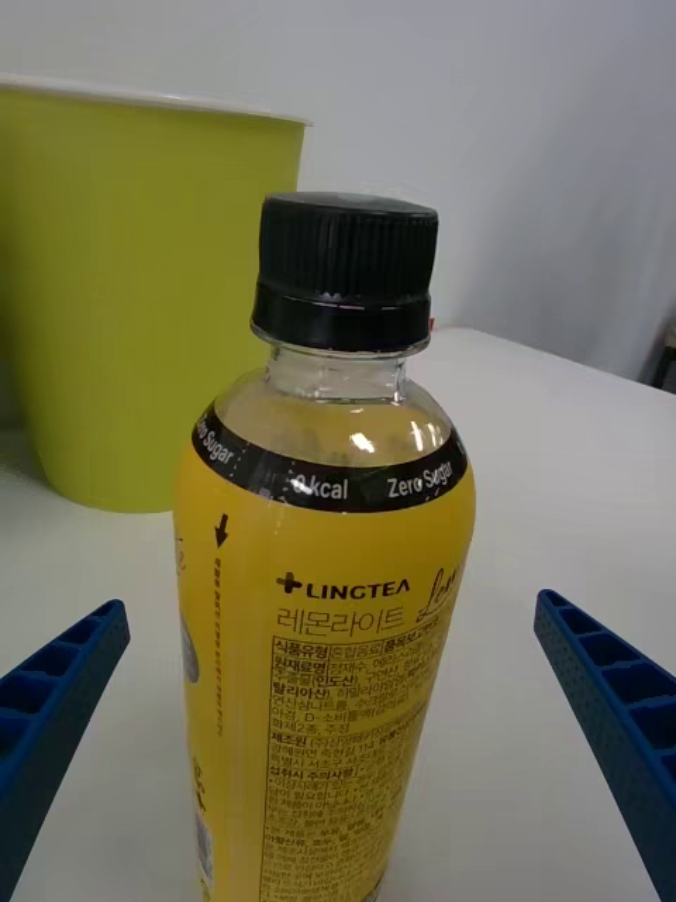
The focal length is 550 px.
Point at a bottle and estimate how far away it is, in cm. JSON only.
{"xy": [326, 608], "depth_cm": 9.2}
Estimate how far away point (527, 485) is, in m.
0.424
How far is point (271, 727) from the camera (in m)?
0.109
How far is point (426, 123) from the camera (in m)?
0.605
